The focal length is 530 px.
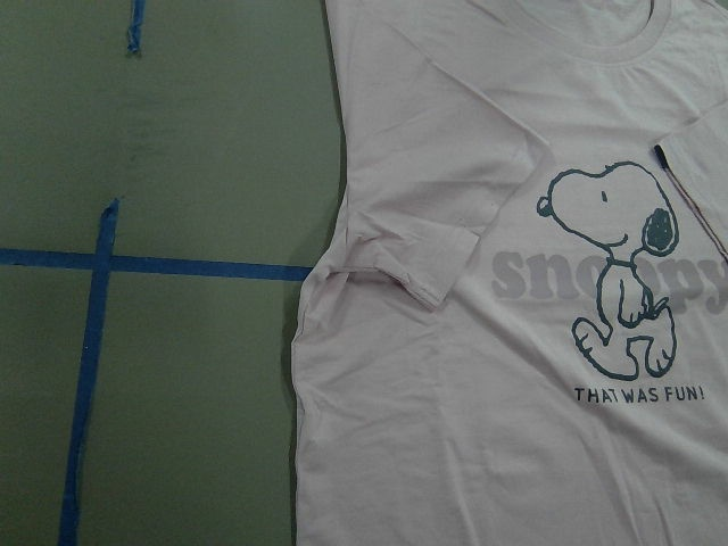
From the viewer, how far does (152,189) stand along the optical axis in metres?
0.348

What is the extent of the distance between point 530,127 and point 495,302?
146mm

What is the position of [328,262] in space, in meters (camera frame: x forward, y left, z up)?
(0.356, 0.025, 0.009)

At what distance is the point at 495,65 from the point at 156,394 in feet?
1.148

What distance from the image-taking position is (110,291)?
1.081 feet

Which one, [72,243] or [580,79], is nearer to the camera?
[72,243]

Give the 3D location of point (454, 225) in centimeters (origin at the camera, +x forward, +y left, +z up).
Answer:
(38.6, -6.5, 3.7)

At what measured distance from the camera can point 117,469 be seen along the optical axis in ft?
1.013

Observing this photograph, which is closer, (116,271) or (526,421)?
(116,271)

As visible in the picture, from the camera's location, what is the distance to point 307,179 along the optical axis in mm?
372

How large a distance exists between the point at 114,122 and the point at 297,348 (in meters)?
0.194

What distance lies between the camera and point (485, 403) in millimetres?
362

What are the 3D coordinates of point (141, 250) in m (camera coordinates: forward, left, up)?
(0.338, 0.143, 0.016)

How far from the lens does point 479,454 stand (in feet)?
1.159

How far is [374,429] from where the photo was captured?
1.124 feet

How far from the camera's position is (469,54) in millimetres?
422

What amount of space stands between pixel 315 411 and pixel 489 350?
0.419 feet

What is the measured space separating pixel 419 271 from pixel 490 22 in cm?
22.4

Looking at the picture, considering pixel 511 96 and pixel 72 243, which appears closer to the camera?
pixel 72 243

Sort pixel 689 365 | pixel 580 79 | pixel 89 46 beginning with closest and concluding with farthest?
pixel 89 46 → pixel 689 365 → pixel 580 79

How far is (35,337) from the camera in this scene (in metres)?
0.315

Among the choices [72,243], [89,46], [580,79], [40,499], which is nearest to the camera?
[40,499]

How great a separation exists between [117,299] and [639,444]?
14.55 inches
